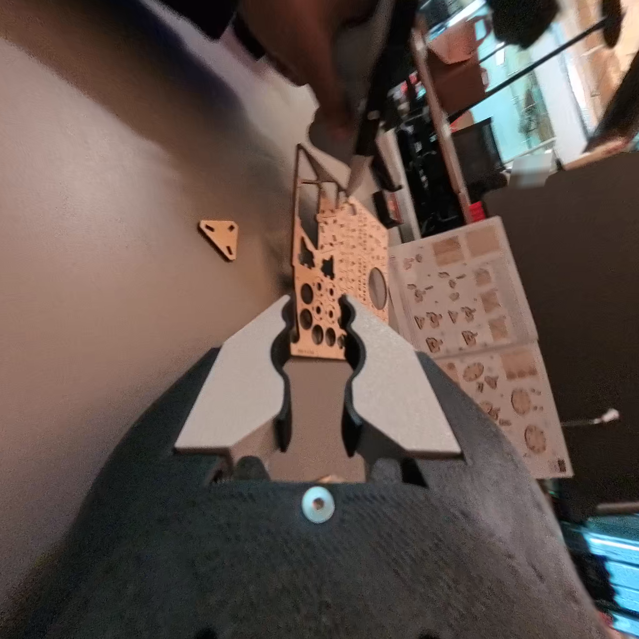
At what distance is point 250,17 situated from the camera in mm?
168

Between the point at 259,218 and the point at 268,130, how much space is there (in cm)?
10.1

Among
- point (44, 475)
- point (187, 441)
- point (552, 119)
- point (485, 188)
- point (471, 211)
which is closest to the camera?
point (187, 441)

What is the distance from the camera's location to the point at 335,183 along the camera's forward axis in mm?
266

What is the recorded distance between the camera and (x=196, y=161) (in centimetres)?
17.6

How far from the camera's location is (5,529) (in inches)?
3.34

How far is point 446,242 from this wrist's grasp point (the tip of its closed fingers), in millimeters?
319

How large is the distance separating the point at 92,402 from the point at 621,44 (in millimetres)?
7210

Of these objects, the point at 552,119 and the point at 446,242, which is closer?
the point at 446,242

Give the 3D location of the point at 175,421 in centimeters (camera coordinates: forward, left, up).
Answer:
(6.9, 3.7, -2.6)

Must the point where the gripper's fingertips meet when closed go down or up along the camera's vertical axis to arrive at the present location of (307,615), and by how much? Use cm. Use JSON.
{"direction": "down", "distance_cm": 5.7}

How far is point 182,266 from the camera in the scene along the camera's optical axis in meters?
0.152

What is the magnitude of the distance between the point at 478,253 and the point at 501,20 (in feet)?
0.861

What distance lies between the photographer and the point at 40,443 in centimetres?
9.5

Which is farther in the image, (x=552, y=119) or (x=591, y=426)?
(x=552, y=119)

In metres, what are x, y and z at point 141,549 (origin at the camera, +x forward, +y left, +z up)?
(0.044, 0.029, -0.038)

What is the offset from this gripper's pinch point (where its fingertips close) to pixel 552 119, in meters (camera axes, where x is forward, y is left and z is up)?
(4.538, -4.074, 3.488)

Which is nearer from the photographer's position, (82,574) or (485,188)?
(82,574)

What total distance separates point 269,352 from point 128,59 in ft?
0.639

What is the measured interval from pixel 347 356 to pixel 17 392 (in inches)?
4.68

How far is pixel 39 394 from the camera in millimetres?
97

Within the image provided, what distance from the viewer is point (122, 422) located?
0.114 meters

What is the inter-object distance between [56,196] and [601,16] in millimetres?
3741

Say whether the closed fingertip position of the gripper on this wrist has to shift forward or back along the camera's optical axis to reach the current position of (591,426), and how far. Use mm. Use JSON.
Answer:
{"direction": "forward", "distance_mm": 205}

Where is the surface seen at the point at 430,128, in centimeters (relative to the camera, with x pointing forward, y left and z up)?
(162.5, -67.3, 115.7)

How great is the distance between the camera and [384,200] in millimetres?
428

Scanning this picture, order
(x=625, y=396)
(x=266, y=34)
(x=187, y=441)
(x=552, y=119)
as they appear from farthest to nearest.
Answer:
(x=552, y=119) → (x=625, y=396) → (x=266, y=34) → (x=187, y=441)
